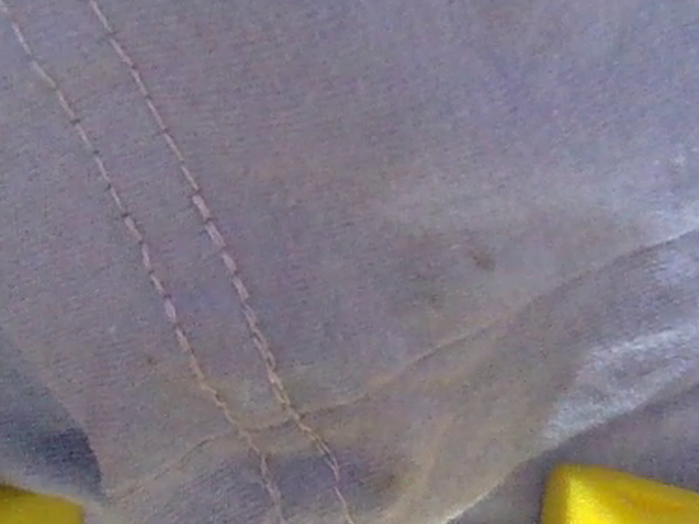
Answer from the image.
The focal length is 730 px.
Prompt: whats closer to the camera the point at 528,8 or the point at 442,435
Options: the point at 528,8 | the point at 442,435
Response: the point at 528,8

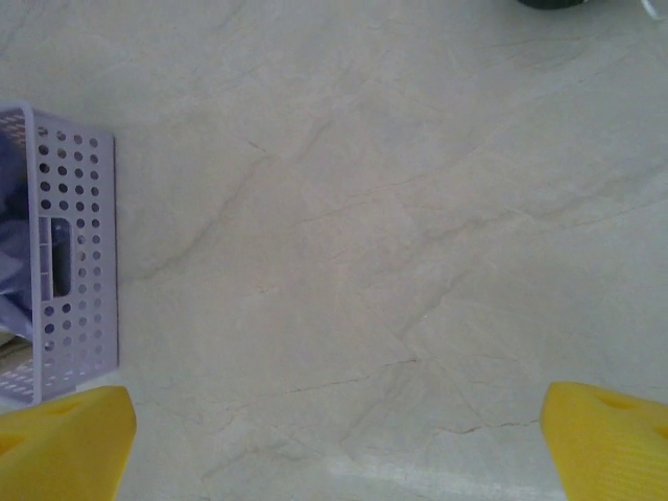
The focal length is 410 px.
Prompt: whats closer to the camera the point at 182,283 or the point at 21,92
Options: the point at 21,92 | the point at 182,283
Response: the point at 182,283

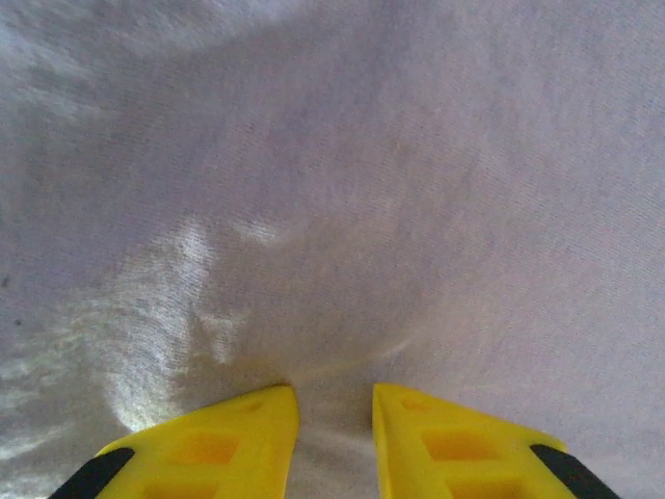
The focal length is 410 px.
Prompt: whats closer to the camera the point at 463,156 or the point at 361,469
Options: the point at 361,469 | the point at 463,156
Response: the point at 463,156

